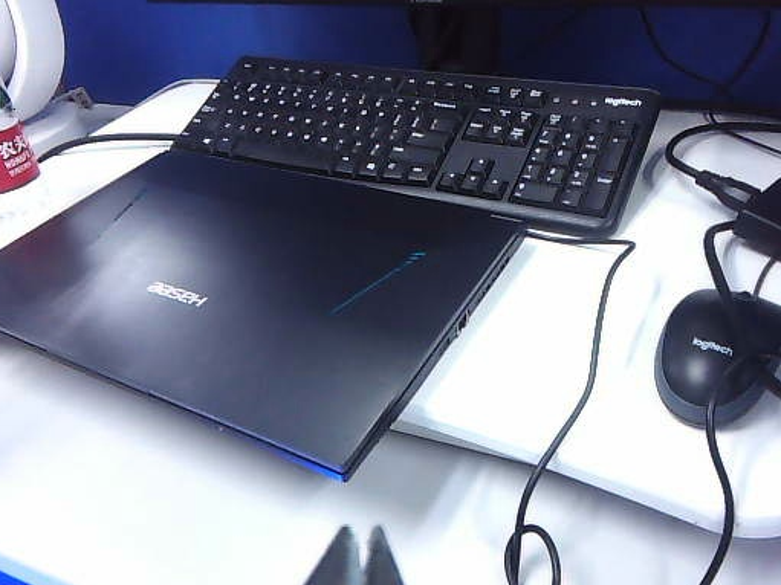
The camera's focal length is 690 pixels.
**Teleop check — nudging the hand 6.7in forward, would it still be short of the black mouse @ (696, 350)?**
yep

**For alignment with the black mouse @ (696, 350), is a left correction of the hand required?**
nope

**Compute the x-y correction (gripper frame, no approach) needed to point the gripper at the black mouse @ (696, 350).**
5.8in right, 5.8in down

